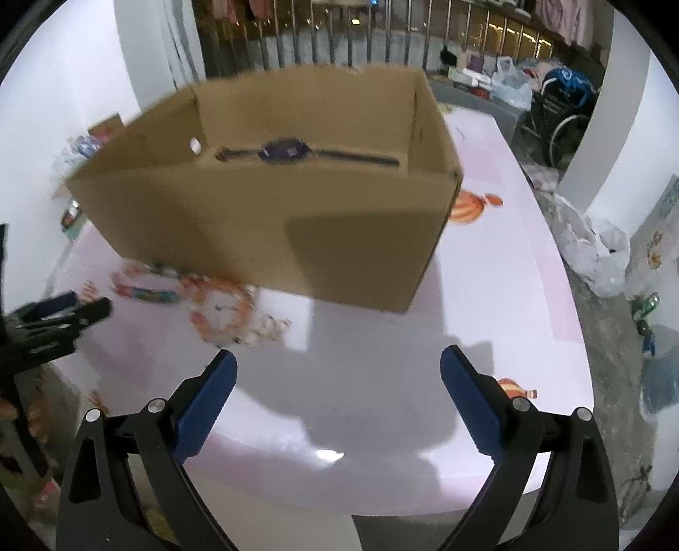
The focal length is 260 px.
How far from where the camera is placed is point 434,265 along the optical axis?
200mm

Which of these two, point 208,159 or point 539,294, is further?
point 208,159

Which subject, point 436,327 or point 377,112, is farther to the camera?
point 377,112

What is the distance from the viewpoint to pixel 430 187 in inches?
3.22

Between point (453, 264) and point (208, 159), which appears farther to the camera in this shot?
point (208, 159)

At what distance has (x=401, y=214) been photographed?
0.10 m

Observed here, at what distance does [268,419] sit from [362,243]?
118 millimetres

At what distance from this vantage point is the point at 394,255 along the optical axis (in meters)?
0.12

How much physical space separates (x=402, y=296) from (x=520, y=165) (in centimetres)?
151.7

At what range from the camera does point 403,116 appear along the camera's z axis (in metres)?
0.25

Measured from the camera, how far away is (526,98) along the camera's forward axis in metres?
0.67

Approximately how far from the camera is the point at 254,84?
23.7cm

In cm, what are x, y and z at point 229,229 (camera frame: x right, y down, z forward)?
(-5.7, -2.7, 12.7)

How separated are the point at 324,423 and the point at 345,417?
1.4 cm

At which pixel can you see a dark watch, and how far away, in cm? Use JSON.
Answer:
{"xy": [284, 151], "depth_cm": 27.6}

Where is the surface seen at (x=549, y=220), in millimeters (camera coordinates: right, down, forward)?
(982, -280, 888)

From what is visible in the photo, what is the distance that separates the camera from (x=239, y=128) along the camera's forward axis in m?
0.29

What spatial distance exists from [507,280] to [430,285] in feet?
0.25
